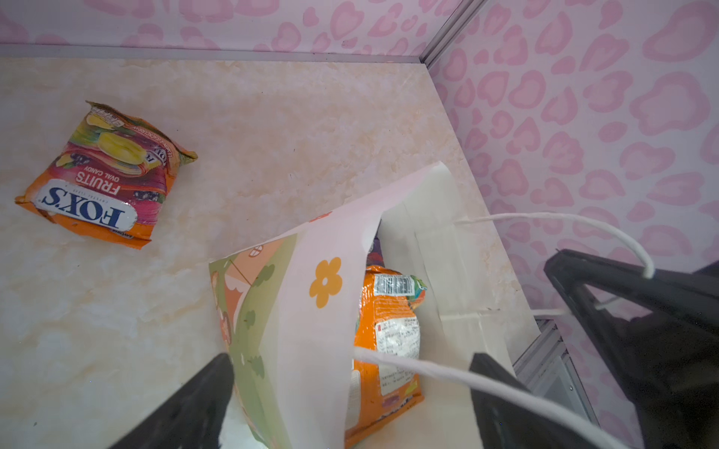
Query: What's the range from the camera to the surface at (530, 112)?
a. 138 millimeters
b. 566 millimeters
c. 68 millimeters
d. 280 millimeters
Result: b. 566 millimeters
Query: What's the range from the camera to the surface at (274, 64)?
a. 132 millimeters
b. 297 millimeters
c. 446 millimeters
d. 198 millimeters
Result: c. 446 millimeters
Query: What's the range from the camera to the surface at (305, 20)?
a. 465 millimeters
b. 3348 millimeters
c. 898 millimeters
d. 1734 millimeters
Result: a. 465 millimeters
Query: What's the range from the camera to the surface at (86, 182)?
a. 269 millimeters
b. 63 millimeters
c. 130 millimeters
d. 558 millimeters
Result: a. 269 millimeters
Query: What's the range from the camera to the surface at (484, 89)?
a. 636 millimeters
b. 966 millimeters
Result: a. 636 millimeters
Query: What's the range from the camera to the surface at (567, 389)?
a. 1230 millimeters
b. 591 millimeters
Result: b. 591 millimeters
